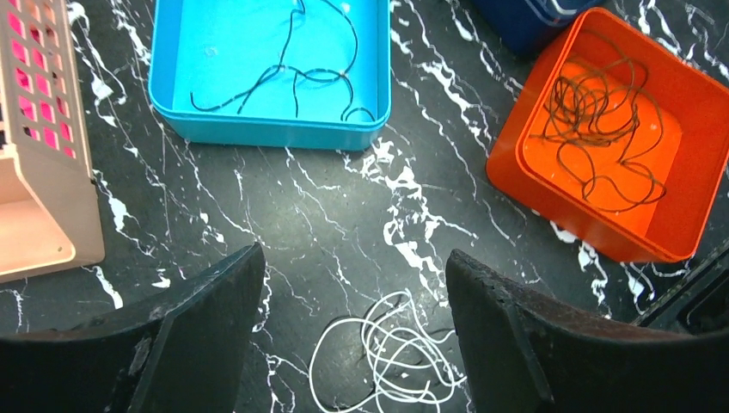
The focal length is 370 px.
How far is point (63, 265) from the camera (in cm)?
26.5
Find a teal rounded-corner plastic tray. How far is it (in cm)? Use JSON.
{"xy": [218, 40], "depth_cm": 33.9}
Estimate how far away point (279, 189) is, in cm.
32.9
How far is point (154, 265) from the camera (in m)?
0.303
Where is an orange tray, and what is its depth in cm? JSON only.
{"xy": [697, 155], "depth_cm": 37.2}
